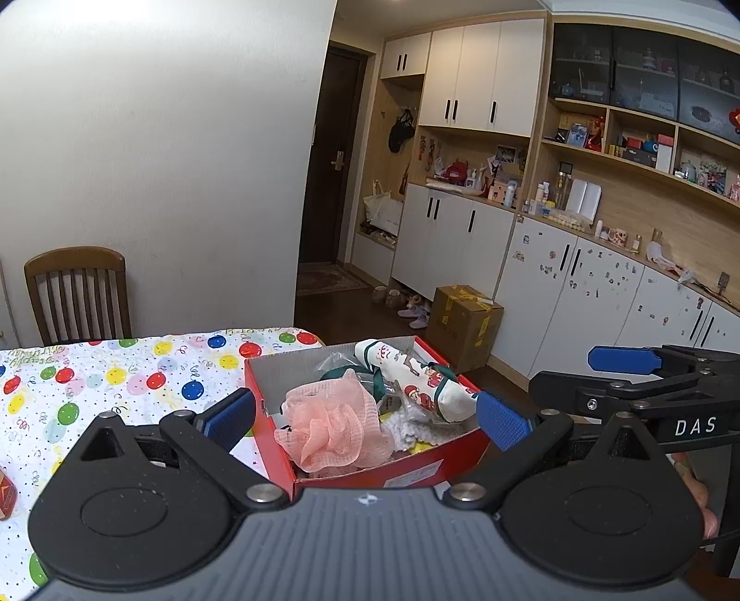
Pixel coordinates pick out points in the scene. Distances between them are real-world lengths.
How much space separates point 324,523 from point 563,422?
72mm

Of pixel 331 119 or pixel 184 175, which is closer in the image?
pixel 184 175

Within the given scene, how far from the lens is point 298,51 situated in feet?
3.426

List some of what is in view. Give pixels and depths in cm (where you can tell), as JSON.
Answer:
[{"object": "cardboard box", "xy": [463, 324], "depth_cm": 189.1}, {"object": "red shoebox", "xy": [370, 474], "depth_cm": 30.5}, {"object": "balloon-print cloth", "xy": [116, 379], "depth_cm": 46.5}, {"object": "pink mesh bath pouf", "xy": [331, 428]}]

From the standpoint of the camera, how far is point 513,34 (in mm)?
1530

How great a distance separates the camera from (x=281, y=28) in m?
0.961

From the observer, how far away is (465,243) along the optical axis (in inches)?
85.46

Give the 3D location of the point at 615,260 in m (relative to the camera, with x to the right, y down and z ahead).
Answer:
(1.225, -0.235, 1.379)

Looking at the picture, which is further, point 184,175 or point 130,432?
point 184,175

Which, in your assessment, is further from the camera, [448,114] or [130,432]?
[448,114]

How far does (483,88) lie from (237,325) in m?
2.032

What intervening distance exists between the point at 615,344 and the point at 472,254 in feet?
3.494

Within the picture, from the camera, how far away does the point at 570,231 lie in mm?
1585

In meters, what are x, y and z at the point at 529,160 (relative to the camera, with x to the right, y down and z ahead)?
(0.942, -0.859, 1.724)

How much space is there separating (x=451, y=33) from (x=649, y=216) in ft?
6.096

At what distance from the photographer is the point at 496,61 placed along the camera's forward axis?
66.49 inches

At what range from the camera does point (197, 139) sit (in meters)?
1.014

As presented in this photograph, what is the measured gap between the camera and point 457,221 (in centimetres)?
221.1
